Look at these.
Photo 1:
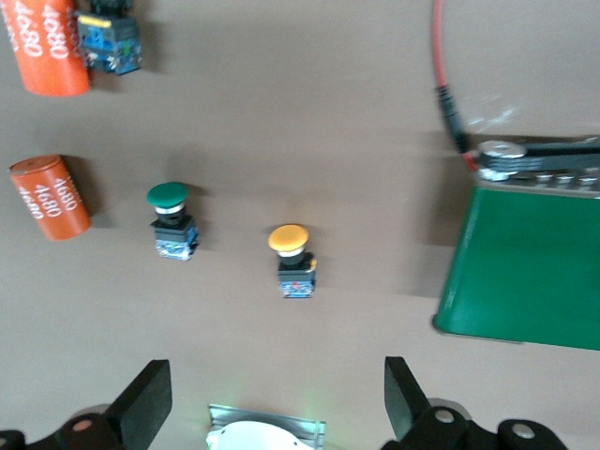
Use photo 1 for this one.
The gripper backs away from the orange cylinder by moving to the right.
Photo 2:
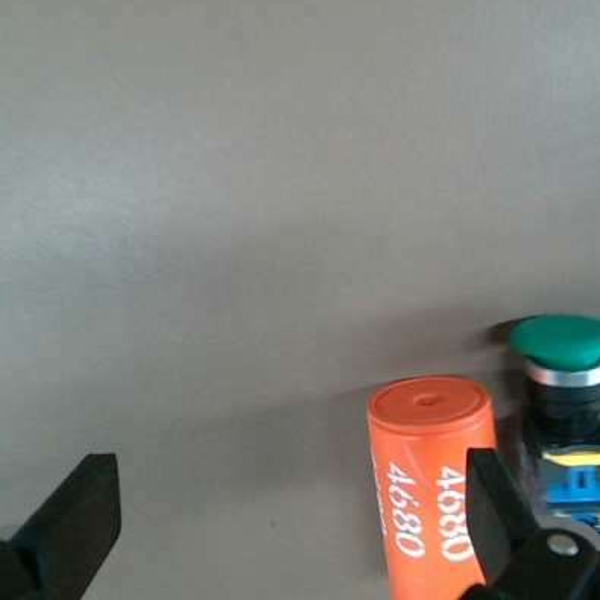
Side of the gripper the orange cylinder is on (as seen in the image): right
